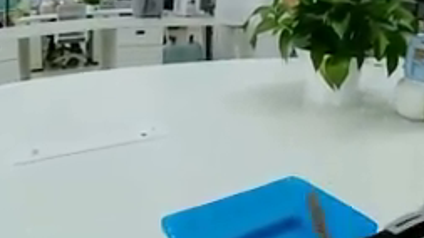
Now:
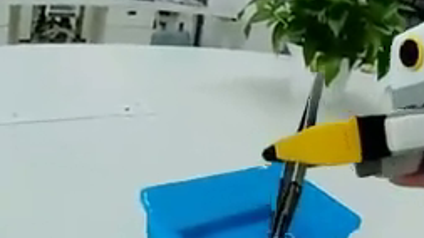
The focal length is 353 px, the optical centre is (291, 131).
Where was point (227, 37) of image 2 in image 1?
[237, 45]
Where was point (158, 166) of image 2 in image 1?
[179, 189]
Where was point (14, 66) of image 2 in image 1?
[29, 102]
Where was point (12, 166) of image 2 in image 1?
[37, 204]
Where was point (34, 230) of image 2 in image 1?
out of view
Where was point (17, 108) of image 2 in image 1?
[36, 144]
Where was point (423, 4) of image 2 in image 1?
out of view
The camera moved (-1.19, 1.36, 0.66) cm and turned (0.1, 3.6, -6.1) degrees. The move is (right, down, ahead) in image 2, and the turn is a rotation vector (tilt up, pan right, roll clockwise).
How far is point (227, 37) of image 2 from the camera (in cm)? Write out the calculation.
Match in image 1: (237, 45)
Lens distortion: small
Without the rotation = (237, 45) rotated by (-0.1, -3.6, 6.1) degrees = (224, 38)
Parallax in x = 224 - 227 = -3 px, too small to triangulate
Depth by eye ≈ 321.4 cm
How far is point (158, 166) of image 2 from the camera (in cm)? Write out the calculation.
Match in image 1: (179, 189)
Lens distortion: too large to triangulate
Depth by eye ≈ 42.0 cm
